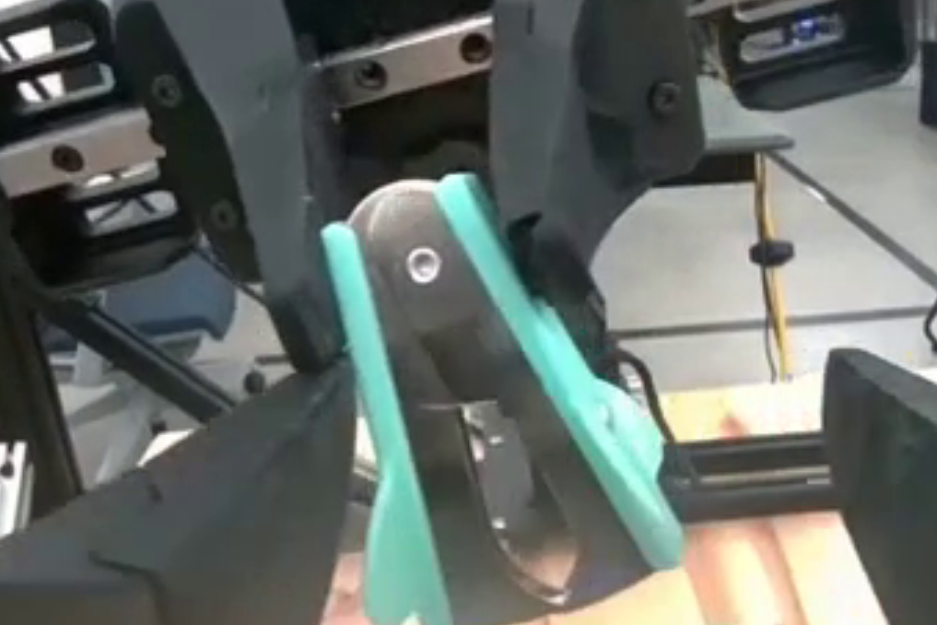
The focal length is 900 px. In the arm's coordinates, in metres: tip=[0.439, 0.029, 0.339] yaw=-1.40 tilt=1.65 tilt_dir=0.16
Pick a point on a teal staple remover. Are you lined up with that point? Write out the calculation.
Teal staple remover: pixel (465, 424)
Spot straight below the gripper: (597, 386)
Error right in the picture ≈ -0.016 m
Error up in the picture ≈ -0.003 m
Picture right, in the arm's axes = (cos(yaw), sin(yaw)) = (cos(-1.40), sin(-1.40)) = (0.170, -0.985)
Picture up, in the arm's axes = (-sin(yaw), cos(yaw)) = (0.985, 0.170)
Move = error right × picture right + error up × picture up = -0.016 × (0.170, -0.985) + (-0.003) × (0.985, 0.170) = (-0.006, 0.015) m
Target = tip + move = (0.439, 0.029) + (-0.006, 0.015) = (0.433, 0.044) m
Length of the move = √((-0.006)² + 0.015²) = 0.016 m
Lined up (within 0.02 m)? 0.016 < 0.02, so yes
